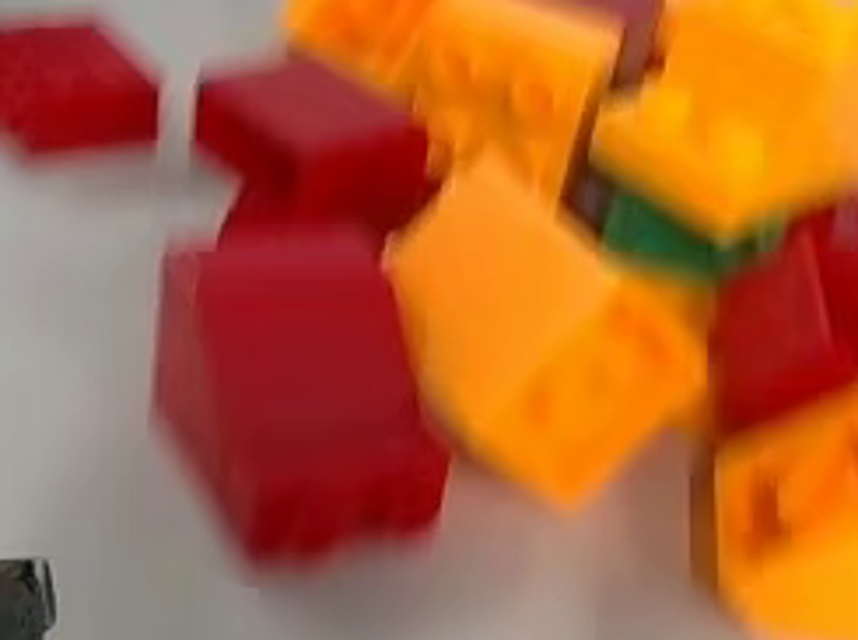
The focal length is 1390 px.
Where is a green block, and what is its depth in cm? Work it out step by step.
Pixel: (642, 232)
Edges: (602, 223), (760, 257)
Size in pixels = √((760 − 602)² + (257 − 223)²) = 162 px
True size ≈ 2.6 cm
Distance = focal length × true size ÷ size in pixels = 1390 × 2.6 ÷ 162 = 22.3 cm
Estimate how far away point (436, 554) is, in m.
0.196
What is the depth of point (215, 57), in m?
0.290
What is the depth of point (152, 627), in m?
0.175
